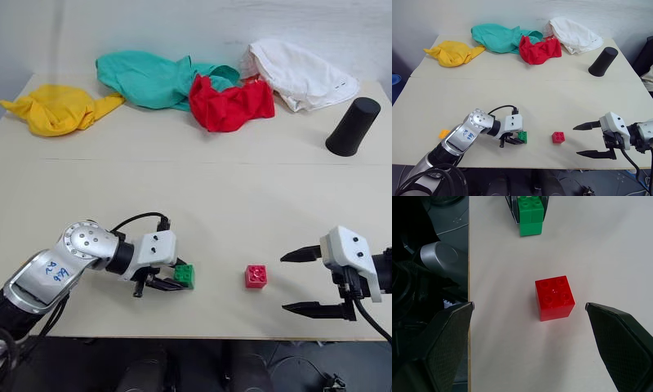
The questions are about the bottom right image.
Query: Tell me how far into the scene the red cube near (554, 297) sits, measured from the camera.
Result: Around 14.3 centimeters.
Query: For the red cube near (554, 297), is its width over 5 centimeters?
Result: no
